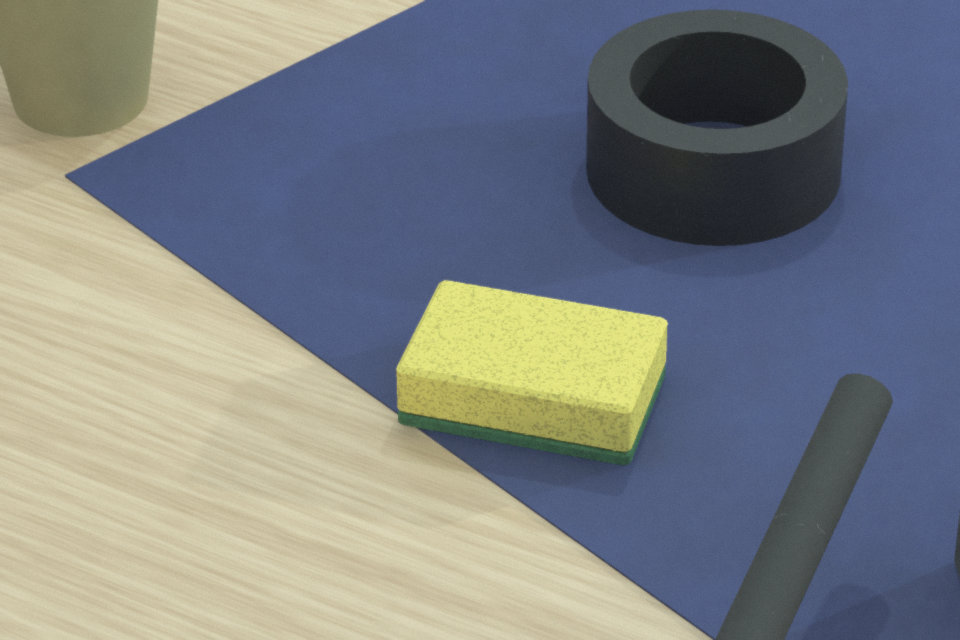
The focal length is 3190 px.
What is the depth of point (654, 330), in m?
1.269
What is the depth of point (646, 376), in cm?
125.0
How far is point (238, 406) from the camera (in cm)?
128.1
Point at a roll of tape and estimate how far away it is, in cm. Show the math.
Position in the image: (708, 165)
Edges: (587, 121), (843, 134)
Size in the image = √((843 − 587)² + (134 − 121)²) = 256 px
True size ≈ 10.9 cm
Depth = focal length × true size ÷ size in the image = 3190 × 10.9 ÷ 256 = 135.8 cm
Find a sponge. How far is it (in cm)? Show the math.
Position in the image: (532, 372)
Edges: (406, 348), (657, 394)
Size in the image = √((657 − 406)² + (394 − 348)²) = 255 px
True size ≈ 10.1 cm
Depth = focal length × true size ÷ size in the image = 3190 × 10.1 ÷ 255 = 126.3 cm
